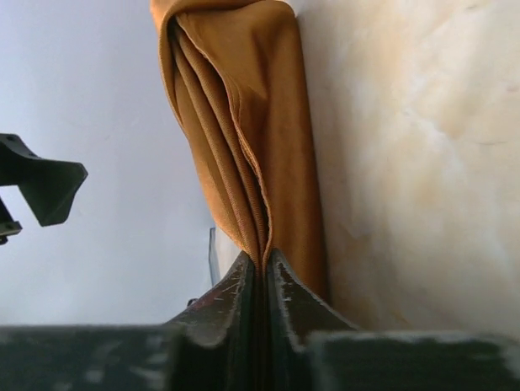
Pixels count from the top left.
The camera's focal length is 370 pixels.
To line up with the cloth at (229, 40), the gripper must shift left.
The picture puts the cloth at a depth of 164 mm.
